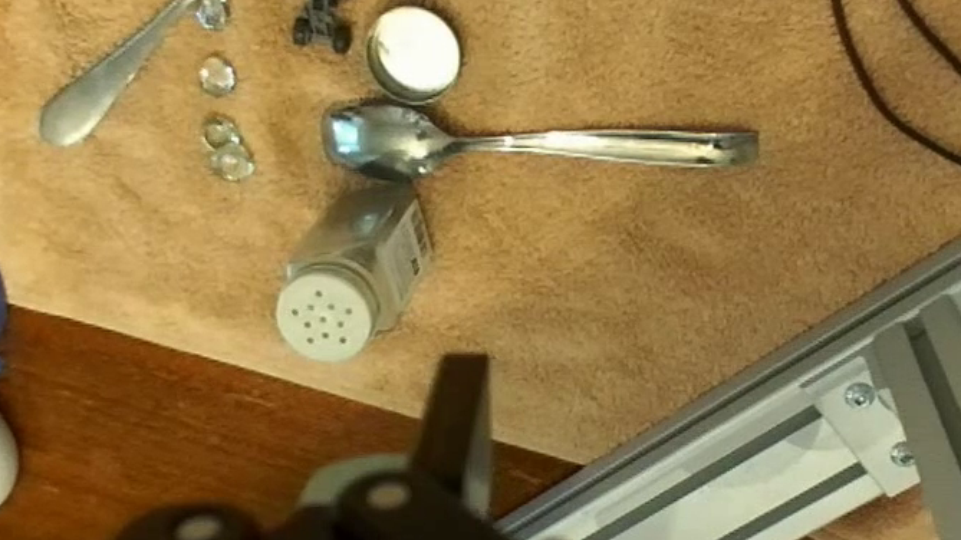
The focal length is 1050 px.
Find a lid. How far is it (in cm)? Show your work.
Position in the image: (415, 52)
Opposite edges: (377, 18), (447, 88)
Size in pixels = sqrt((447 - 377)^2 + (88 - 18)^2) = 99 px
Physical size ≈ 4.4 cm
Depth = focal length * physical size / size in pixels = 1050 * 4.4 / 99 = 46.7 cm
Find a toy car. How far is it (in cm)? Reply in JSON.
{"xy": [322, 5], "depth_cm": 46.5}
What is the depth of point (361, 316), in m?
0.427
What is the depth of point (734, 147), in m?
0.485
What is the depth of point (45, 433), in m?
0.596
